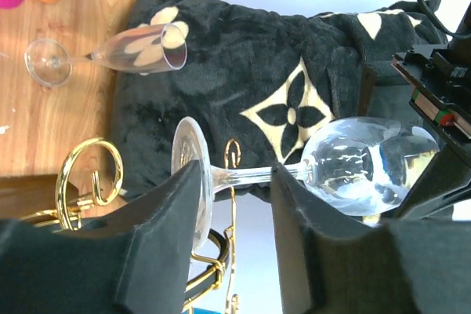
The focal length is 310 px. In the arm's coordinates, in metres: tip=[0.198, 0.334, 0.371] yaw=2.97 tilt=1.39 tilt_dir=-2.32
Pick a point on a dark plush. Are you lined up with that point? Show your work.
Dark plush: pixel (248, 52)
Spot straight below the gripper: left of the image
Gap right in the image ~ 0.273 m
Gap up in the image ~ 0.161 m
Image right, in the arm's axes = (cos(yaw), sin(yaw)) = (cos(2.97), sin(2.97)) = (-0.985, 0.171)
Image up, in the arm's axes = (-sin(yaw), cos(yaw)) = (-0.171, -0.985)
Move = gap right * image right + gap up * image up = 0.273 * (-0.985, 0.171) + 0.161 * (-0.171, -0.985) = (-0.296, -0.112) m
Goal = tip + move = (0.198, 0.334) + (-0.296, -0.112) = (-0.098, 0.222) m
Distance to move = sqrt((-0.296)**2 + (-0.112)**2) = 0.316 m
Lined up (within 0.02 m)? 0.316 >= 0.02, so no
